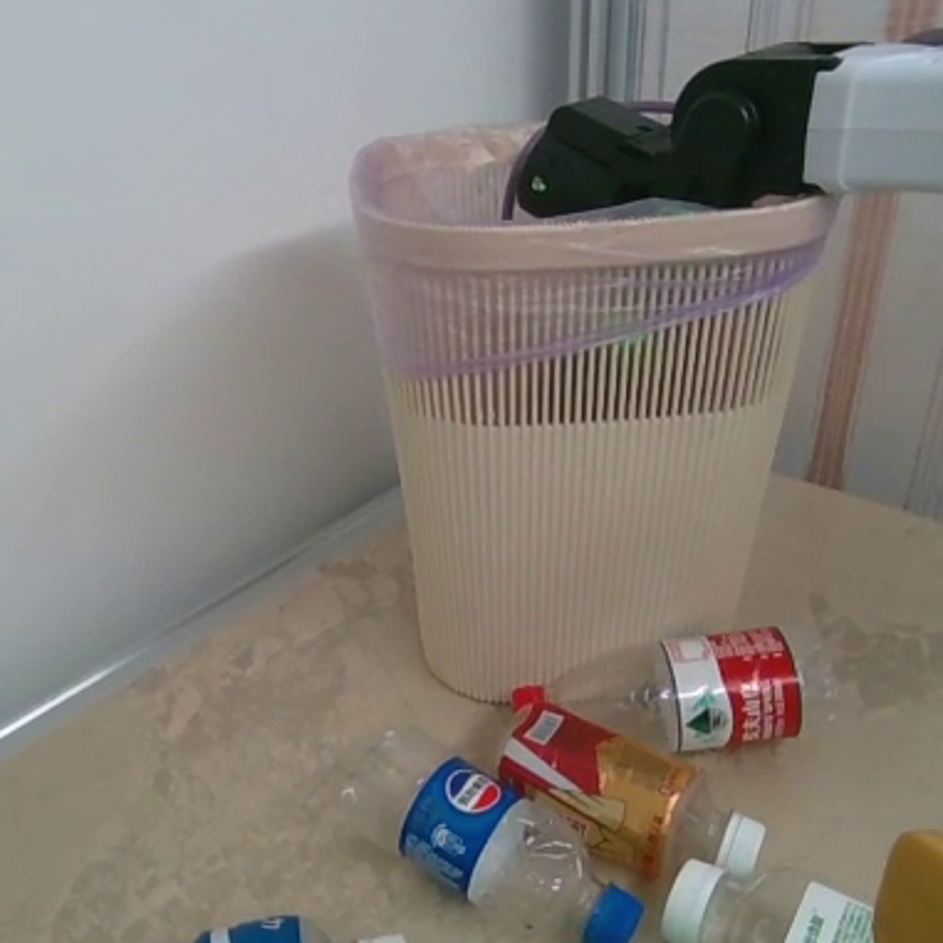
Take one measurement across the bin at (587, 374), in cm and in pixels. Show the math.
Actual size ≈ 21.1 cm
Opposite edges: (395, 427), (796, 364)
Apparent size = √((796 − 395)² + (427 − 364)²) = 406 px
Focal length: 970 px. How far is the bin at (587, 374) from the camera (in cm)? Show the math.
Distance = focal length × actual size ÷ apparent size = 970 × 21.1 ÷ 406 = 50.4 cm
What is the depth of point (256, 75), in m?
0.684
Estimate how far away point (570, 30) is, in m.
0.858
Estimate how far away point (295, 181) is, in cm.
73.9
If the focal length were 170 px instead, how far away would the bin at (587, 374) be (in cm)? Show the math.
Distance = focal length × actual size ÷ apparent size = 170 × 21.1 ÷ 406 = 8.8 cm
